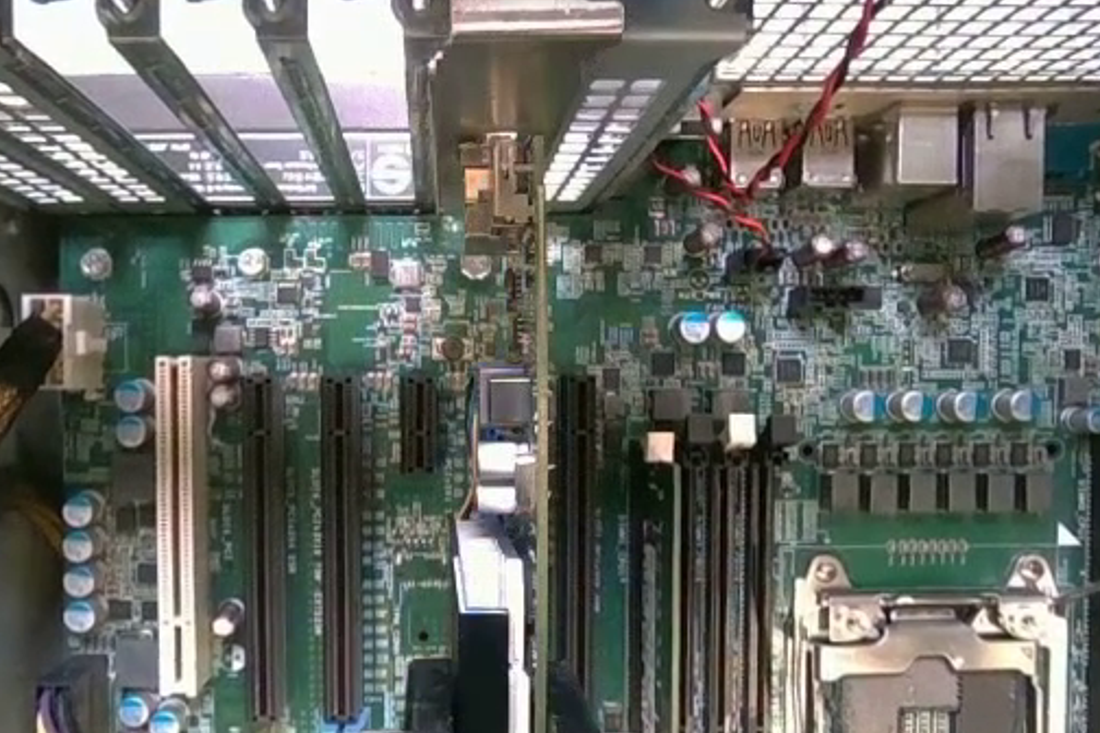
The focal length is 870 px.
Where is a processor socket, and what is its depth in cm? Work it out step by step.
Pixel: (924, 718)
Endpoints: (796, 706), (1067, 712)
Size in pixels = √((1067 - 796)² + (712 - 706)²) = 271 px
Physical size ≈ 7.3 cm
Distance from the camera = focal length · physical size / size in pixels = 870 · 7.3 / 271 = 23.4 cm
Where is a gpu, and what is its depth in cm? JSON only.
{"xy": [494, 614], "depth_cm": 13.9}
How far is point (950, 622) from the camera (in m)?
0.23
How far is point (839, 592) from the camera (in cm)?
22.5
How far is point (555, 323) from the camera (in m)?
0.23
